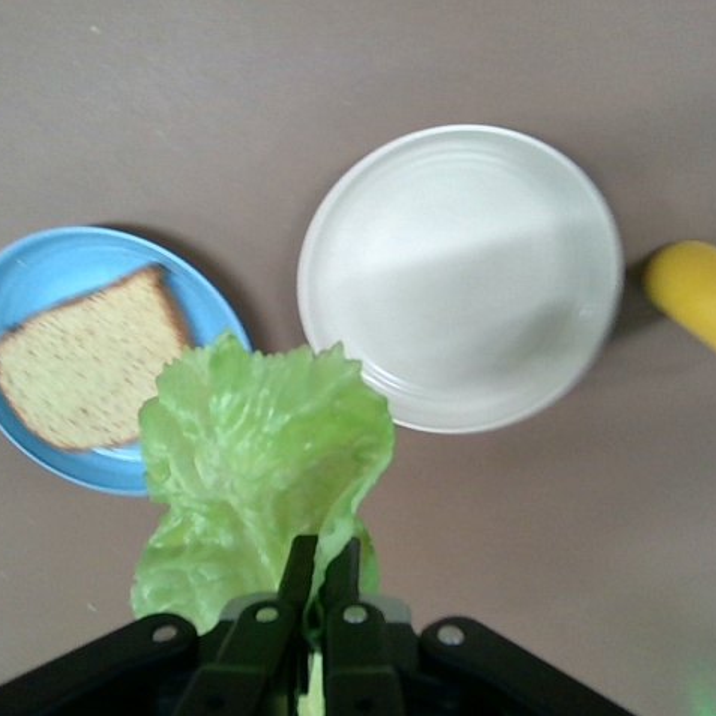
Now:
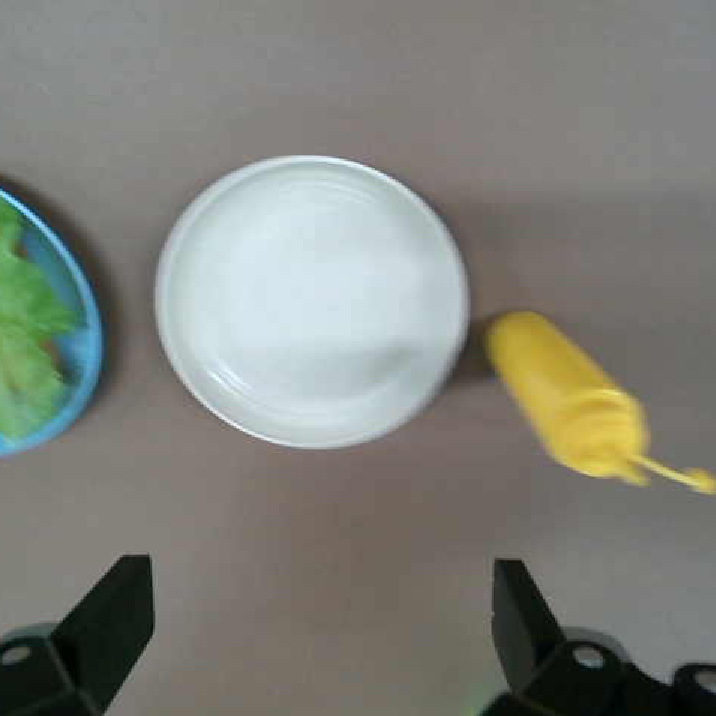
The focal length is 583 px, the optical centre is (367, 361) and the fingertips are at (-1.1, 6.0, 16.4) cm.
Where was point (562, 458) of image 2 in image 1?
out of view
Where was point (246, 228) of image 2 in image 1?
[373, 222]
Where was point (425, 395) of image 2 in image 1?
[590, 354]
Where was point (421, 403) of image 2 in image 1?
[586, 363]
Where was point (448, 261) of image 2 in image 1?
[591, 206]
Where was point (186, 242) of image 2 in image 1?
[318, 249]
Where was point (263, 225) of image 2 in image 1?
[389, 215]
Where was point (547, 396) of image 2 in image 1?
out of view
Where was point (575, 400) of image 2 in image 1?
out of view
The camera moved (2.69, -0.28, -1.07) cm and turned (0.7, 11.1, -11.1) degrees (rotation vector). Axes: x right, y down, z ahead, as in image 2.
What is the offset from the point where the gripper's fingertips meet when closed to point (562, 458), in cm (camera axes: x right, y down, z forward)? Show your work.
In image 1: out of view, so can't triangulate
Estimated depth: about 30.0 cm
Right of the camera = (x - centre x) * depth / focal length = (562 - 367) * 30.0 / 583 = 10.0 cm
Down from the camera = (y - centre y) * depth / focal length = (458 - 361) * 30.0 / 583 = 5.0 cm
From the fingertips = (right, down, depth) - fingertips = (10.0, 5.0, 30.0) - (-1.1, 6.0, 16.4) = (11.1, -1.0, 13.6) cm
If I closed now, would that point be between the fingertips? no
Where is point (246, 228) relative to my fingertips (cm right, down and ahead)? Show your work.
In image 1: (373, 222)
Lens distortion: small
Without the rotation = (373, 222) rotated by (-0.7, -11.1, 11.1) degrees = (286, 221)
Shift in x = 286 - 246 = 40 px
Pixels from centre = 286 - 367 = -81 px
Depth = (focal length * move right - pixels from centre * move ahead) / shift = (583 * 2.69 - (-81) * (-1.07)) / 40 = (1568.27 - 86.67) / 40 = 1481.6 / 40 = 37.0 cm
Right of the camera = (x - centre x) * depth / focal length = (246 - 367) * 37.0 / 583 = -7.7 cm
Down from the camera = (y - centre y) * depth / focal length = (228 - 361) * 37.0 / 583 = -8.4 cm
From the fingertips = (right, down, depth) - fingertips = (-7.7, -8.4, 37.0) - (-1.1, 6.0, 16.4) = (-6.6, -14.4, 20.6) cm
If I closed now, would that point be between the fingertips? no
